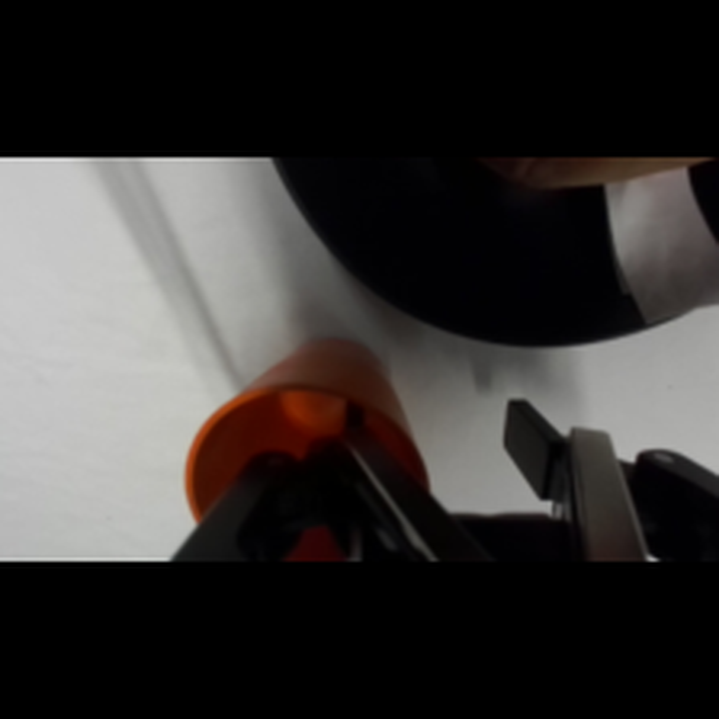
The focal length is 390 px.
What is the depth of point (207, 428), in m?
0.12
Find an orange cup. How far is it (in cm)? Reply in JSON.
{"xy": [264, 422], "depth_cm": 17.9}
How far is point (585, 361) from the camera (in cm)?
18.6
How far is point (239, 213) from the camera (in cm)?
17.3
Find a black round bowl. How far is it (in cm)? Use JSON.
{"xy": [460, 248], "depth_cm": 15.1}
